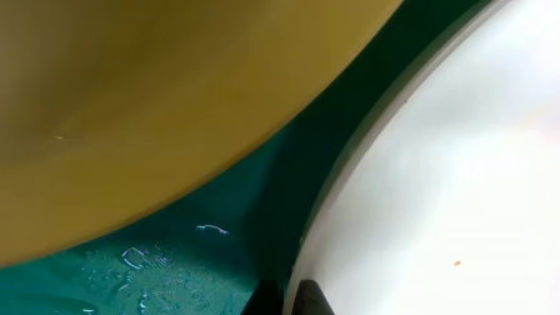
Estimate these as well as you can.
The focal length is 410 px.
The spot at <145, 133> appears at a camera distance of 7.0 centimetres.
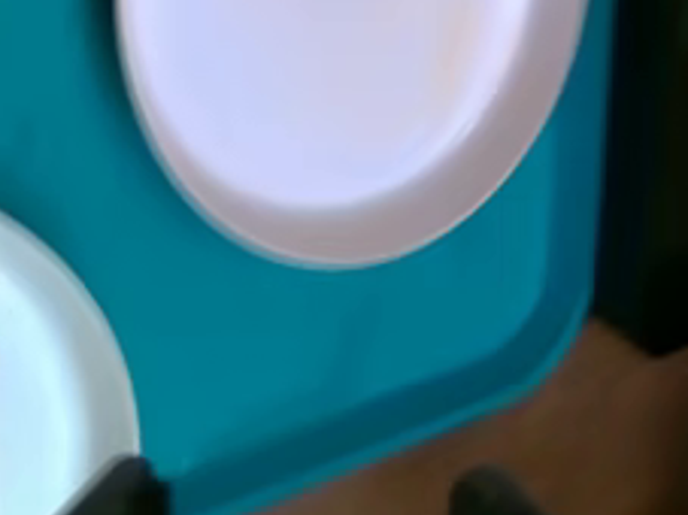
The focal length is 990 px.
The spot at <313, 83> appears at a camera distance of 32.0 centimetres.
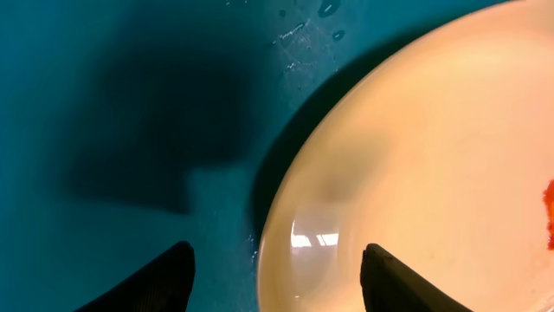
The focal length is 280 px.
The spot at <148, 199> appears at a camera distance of 10.4 centimetres.
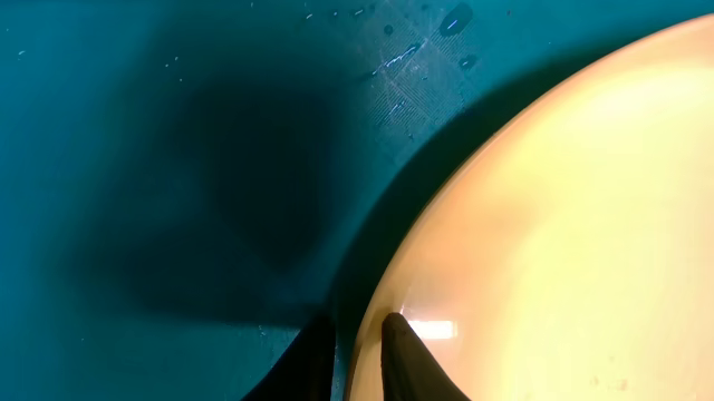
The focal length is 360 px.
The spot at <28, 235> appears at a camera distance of 8.4 centimetres.
